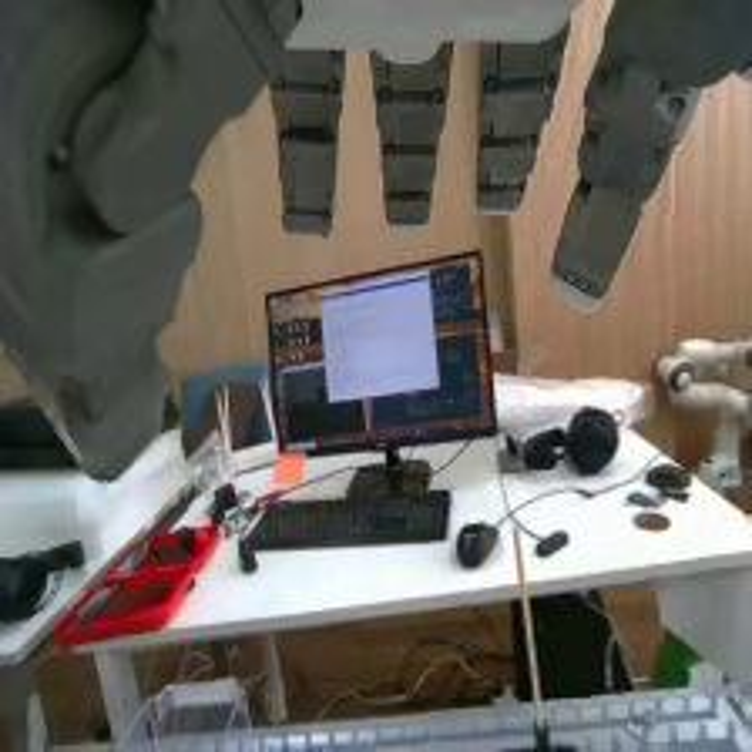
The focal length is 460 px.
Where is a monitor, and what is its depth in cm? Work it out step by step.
Pixel: (394, 357)
Opposite edges: (273, 373), (487, 354)
Apparent size = √((487 - 273)² + (373 - 354)²) = 215 px
Physical size ≈ 51.8 cm
Depth = focal length · physical size / apparent size = 460 · 51.8 / 215 = 110.8 cm
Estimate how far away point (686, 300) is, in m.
2.385
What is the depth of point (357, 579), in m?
0.806
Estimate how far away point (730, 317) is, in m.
2.393
